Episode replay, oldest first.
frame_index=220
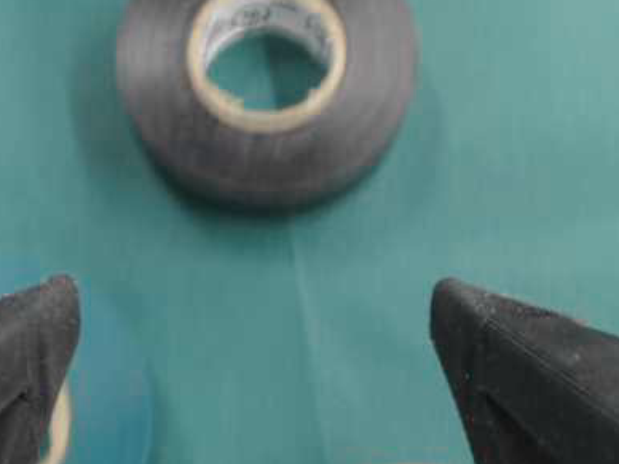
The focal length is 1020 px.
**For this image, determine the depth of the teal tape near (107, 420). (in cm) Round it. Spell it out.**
Twenty-one centimetres

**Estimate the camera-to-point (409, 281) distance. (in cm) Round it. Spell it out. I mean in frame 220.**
Twenty-four centimetres

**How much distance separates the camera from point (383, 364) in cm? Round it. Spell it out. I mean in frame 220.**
Twenty-three centimetres

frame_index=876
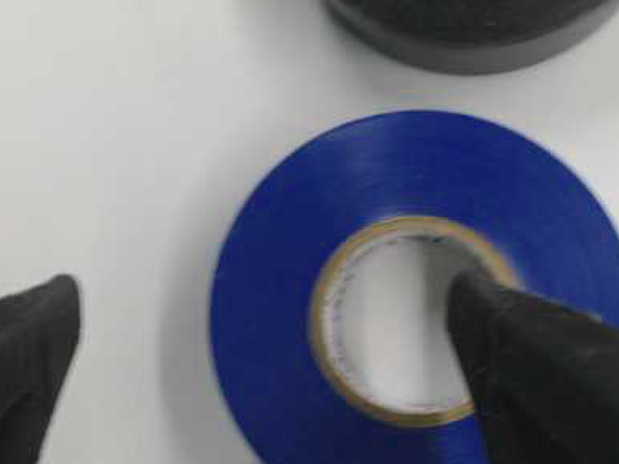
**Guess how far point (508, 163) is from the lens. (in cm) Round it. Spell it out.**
Eighteen centimetres

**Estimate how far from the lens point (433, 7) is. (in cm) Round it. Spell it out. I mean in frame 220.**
Twenty-six centimetres

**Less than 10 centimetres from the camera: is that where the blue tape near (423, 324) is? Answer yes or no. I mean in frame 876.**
No

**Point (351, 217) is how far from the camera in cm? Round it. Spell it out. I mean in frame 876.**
Eighteen centimetres

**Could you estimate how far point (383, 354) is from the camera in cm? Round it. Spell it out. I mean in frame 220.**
Twenty-three centimetres

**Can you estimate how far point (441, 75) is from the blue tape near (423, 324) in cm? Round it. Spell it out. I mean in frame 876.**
Five centimetres

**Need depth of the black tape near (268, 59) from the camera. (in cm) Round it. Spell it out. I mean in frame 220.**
Twenty-five centimetres

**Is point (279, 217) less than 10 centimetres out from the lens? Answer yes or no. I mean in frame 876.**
No

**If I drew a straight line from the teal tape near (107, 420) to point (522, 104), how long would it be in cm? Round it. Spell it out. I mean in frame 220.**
Thirteen centimetres

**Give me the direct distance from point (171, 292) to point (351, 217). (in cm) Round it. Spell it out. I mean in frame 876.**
Five centimetres

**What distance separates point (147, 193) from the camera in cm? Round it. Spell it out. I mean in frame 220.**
Twenty-four centimetres

